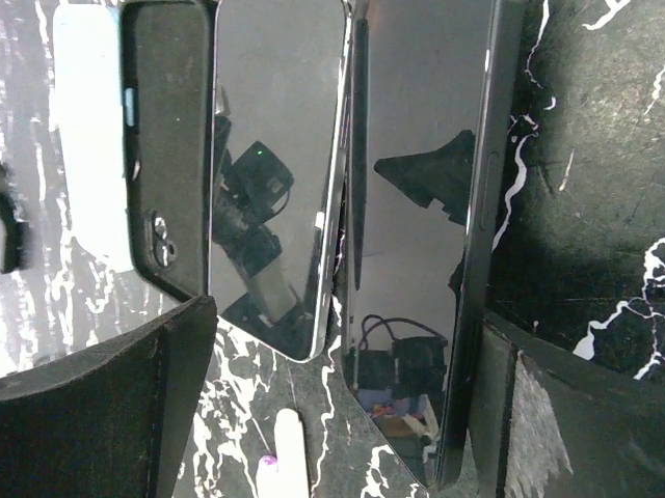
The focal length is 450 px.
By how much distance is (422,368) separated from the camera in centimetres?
12.4

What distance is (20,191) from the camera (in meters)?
0.419

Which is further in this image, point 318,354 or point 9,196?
point 9,196

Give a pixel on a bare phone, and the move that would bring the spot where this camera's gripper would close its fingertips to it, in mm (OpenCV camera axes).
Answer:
[277,176], offset (-22, -49, 36)

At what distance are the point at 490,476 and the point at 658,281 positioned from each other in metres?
0.066

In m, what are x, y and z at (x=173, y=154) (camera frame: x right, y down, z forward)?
(-0.082, -0.049, 0.237)

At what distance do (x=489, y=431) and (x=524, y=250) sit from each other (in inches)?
2.13

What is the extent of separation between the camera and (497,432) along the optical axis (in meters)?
0.102

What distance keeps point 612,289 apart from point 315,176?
10.6cm

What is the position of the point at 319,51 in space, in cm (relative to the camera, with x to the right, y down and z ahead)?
(-0.5, -7.1, 16.3)

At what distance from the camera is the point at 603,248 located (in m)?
0.118

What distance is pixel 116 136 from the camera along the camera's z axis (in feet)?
0.864

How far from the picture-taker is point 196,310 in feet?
0.441

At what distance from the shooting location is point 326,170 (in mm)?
169

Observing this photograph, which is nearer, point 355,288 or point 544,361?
point 544,361

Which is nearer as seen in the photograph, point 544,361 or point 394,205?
point 544,361

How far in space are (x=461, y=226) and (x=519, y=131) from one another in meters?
0.040

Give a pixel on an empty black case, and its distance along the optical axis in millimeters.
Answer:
(163, 145), 241 millimeters

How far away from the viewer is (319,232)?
0.581 ft
